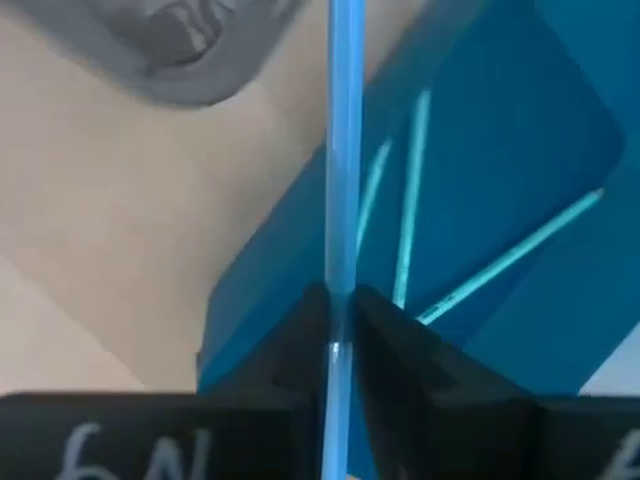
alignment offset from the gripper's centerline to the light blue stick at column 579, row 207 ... Right by 16.6cm and down by 2.2cm.
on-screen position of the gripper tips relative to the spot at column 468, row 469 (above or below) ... Above.
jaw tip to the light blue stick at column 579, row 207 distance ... 23.7cm.
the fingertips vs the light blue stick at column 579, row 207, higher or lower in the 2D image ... Lower.
